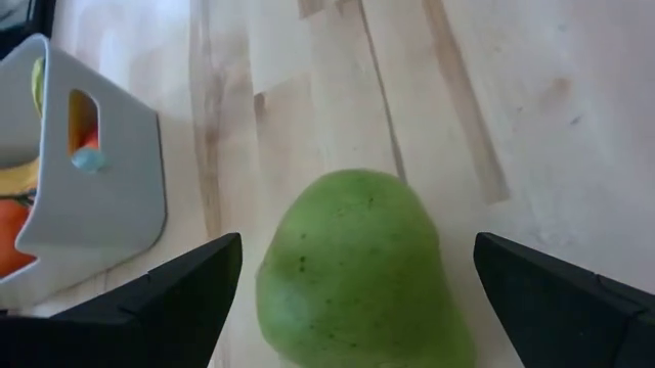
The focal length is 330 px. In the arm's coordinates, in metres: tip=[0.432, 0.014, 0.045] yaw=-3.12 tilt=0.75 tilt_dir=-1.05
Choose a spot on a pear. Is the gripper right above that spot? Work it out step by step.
Pear: at (357, 267)
Going straight down, the gripper lands at: (360, 244)
Error right in the image: about 0.000 m
Error up in the image: about -0.007 m
Image right, in the arm's axes = (cos(yaw), sin(yaw)) = (cos(-3.12), sin(-3.12)) = (-1.000, -0.022)
Image up, in the arm's axes = (-sin(yaw), cos(yaw)) = (0.022, -1.000)
Move = error right * image right + error up * image up = 0.000 * (-1.000, -0.022) + (-0.007) * (0.022, -1.000) = (0.000, 0.007) m
Goal = tip + move = (0.432, 0.014) + (0.000, 0.007) = (0.432, 0.021) m
Length of the move = sqrt(0.000^2 + 0.007^2) = 0.007 m
Lined up (within 0.02 m)? 0.007 < 0.02, so yes
